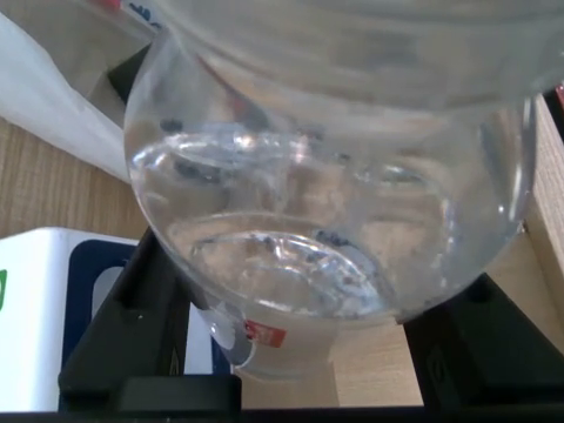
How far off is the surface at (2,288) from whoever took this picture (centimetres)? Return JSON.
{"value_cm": 15.0}
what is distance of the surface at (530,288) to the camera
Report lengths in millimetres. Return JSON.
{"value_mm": 293}
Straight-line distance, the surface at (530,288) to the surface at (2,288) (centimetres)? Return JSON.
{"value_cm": 33.0}
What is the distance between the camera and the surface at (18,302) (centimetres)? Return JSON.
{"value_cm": 14.5}
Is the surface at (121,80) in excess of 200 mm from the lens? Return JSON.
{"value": true}
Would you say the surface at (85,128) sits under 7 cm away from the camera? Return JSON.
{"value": false}
